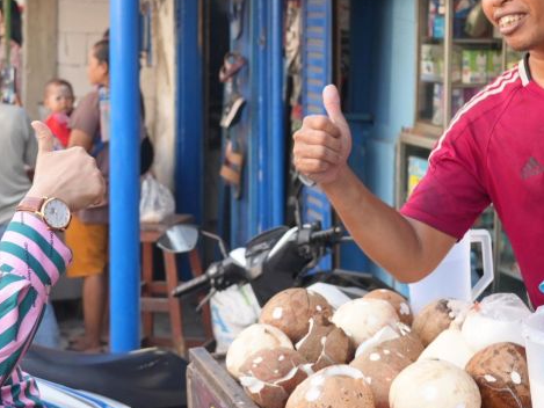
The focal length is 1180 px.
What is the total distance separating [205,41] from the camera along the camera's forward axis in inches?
340

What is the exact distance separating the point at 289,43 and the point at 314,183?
187 inches

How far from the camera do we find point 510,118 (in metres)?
2.57

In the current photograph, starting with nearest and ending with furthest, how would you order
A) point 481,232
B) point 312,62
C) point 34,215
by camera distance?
point 34,215 → point 481,232 → point 312,62

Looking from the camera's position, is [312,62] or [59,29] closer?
[312,62]

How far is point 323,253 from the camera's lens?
413 cm

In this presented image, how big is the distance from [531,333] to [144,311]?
17.3 ft

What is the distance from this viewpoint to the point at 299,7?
267 inches

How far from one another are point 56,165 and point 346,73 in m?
5.20

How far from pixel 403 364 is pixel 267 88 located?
15.6ft

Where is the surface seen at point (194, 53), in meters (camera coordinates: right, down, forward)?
(-0.56, -1.08, 8.54)

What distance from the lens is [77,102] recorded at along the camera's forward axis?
887 cm

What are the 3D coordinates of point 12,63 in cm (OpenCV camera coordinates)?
(-246, -134, 1102)

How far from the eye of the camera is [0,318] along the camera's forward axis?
1.63 meters

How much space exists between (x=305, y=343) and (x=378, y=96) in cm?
436

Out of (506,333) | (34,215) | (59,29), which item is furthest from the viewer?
(59,29)

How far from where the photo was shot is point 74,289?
26.7ft

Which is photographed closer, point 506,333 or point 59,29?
point 506,333

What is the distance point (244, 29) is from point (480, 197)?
4.63 meters

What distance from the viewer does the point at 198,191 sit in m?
8.67

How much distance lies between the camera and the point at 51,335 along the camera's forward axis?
606 cm

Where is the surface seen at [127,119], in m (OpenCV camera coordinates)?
(-0.70, -0.41, 5.69)
